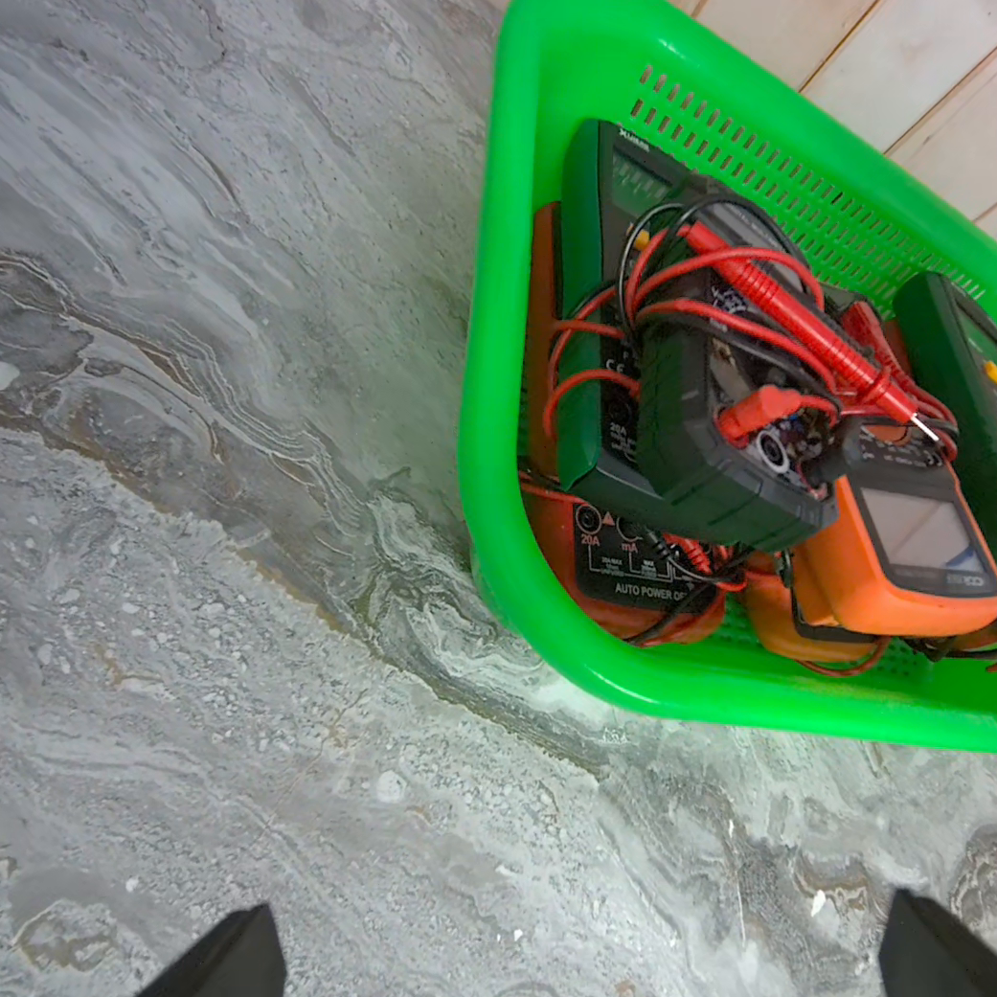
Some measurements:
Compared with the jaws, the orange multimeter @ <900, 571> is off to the right.
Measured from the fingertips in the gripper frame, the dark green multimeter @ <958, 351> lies 18.1 cm right, 3.3 cm up and 25.6 cm forward.
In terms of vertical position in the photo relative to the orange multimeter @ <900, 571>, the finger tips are further down.
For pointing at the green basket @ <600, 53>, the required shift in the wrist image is up.
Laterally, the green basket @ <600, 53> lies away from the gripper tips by 0.7 cm right.
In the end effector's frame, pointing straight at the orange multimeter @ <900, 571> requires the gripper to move down.
